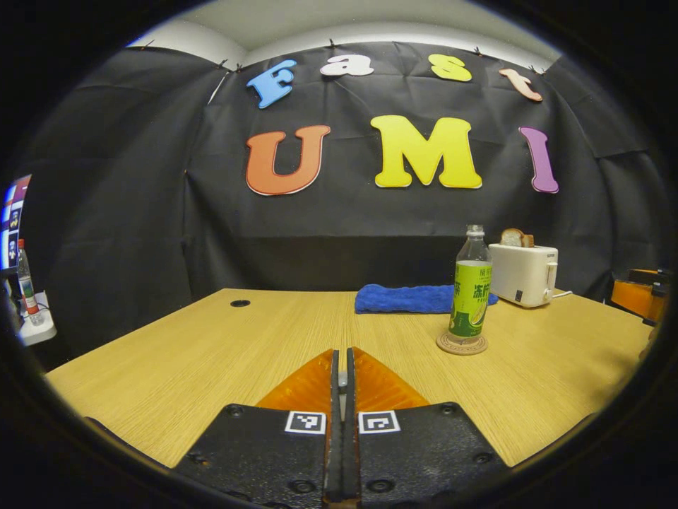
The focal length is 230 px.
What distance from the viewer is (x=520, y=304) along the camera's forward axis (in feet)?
1.28

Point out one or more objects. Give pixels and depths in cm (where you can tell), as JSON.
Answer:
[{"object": "clear water bottle", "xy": [470, 283]}, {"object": "round coaster", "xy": [459, 348], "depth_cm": 27.3}, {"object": "wooden table", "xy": [206, 353], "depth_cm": 27.4}]

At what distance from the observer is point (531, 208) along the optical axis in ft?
1.77

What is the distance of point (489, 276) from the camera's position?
270mm

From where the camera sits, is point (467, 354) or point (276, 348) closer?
point (467, 354)

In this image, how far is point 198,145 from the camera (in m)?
0.72

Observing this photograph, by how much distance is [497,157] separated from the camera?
546 mm

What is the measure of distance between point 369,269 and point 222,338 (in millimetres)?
456

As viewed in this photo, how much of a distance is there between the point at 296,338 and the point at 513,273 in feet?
1.67

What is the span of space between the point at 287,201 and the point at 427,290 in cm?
51.9

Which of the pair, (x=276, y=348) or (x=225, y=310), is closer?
(x=276, y=348)

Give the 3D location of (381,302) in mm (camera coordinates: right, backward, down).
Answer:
(96, -492, 124)

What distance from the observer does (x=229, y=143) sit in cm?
72.5

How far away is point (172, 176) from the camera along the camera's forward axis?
662 mm

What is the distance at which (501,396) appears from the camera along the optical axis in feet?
0.48

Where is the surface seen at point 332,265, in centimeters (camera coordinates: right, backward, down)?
(-1.8, -67.7, 3.7)

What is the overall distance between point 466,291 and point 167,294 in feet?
3.02
